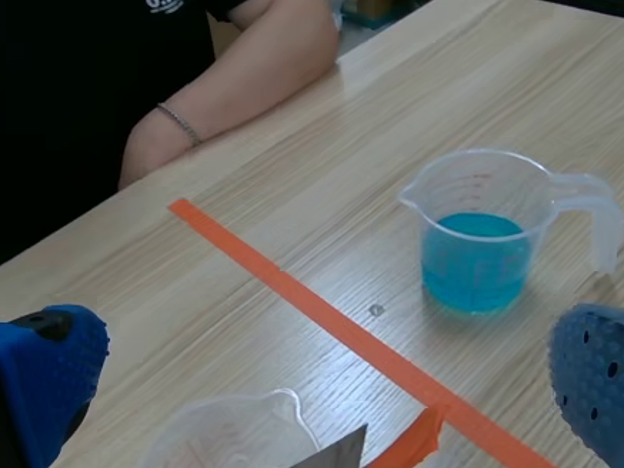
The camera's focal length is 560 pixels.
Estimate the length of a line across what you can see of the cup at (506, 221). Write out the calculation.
True size: about 12.4 cm
Edges: (421, 246), (613, 192)
Size in the image = sqrt((613 - 421)^2 + (246 - 192)^2) = 199 px
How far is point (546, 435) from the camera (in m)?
0.34
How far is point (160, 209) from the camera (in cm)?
54.3
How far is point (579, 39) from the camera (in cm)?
62.5
